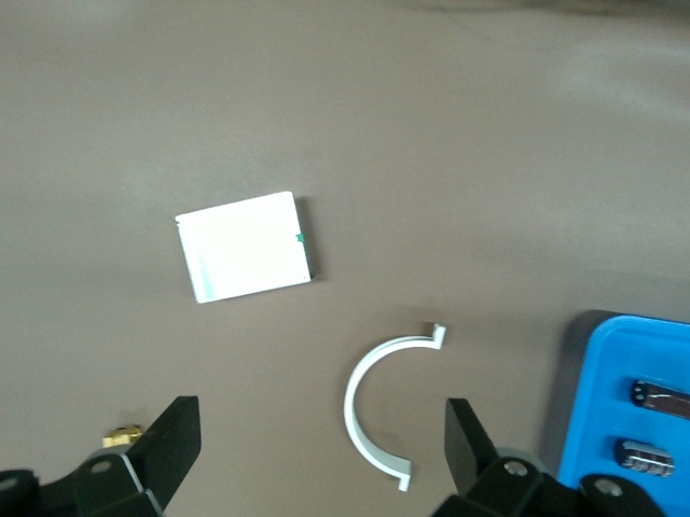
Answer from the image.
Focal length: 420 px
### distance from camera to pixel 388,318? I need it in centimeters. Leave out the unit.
48.5

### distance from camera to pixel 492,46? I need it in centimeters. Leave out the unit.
44.6

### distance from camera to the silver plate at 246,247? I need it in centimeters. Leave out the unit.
45.1

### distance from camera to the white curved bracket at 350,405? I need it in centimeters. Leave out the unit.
47.5

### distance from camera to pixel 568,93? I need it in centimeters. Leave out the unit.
44.4

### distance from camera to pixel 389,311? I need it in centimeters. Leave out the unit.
48.4

